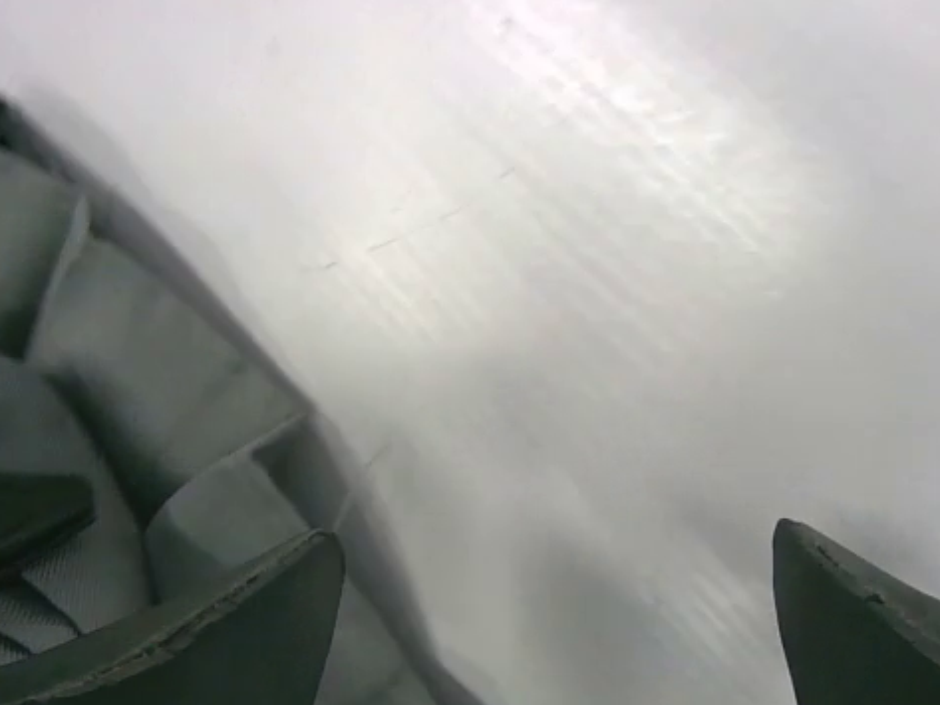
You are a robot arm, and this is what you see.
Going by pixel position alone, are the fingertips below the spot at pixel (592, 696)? No.
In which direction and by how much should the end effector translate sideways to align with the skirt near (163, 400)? Roughly 107 mm to the left.
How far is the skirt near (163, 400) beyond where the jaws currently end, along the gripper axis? 63 mm.
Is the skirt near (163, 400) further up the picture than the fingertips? Yes.
